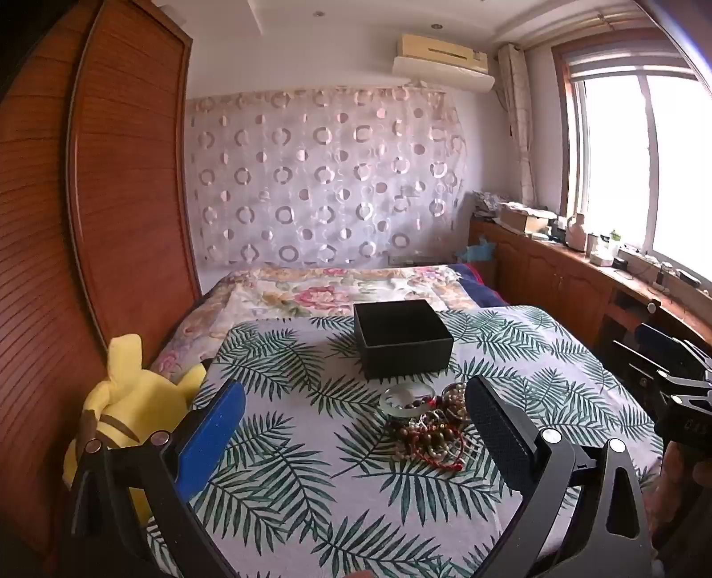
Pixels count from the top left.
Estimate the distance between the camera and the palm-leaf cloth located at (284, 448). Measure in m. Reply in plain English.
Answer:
The camera sees the palm-leaf cloth located at (284, 448) at a depth of 0.3 meters.
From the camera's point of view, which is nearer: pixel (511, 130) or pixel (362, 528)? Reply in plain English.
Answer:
Measured from the camera, the closer of pixel (511, 130) and pixel (362, 528) is pixel (362, 528).
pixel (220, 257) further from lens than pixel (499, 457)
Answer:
Yes.
